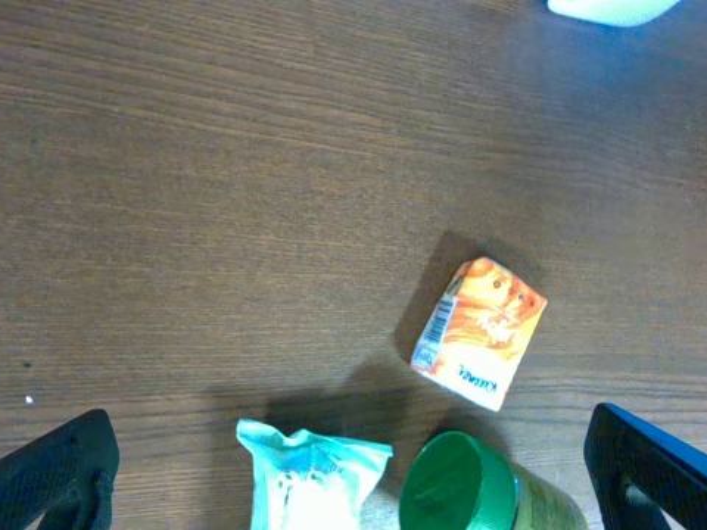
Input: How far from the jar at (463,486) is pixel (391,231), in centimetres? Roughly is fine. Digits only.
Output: 14
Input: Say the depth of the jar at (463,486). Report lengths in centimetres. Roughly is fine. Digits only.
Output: 24
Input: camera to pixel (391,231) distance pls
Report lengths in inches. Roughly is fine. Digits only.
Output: 11
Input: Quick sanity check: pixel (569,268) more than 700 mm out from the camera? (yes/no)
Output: no
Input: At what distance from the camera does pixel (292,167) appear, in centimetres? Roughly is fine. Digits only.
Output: 27
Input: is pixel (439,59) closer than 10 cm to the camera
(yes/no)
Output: no
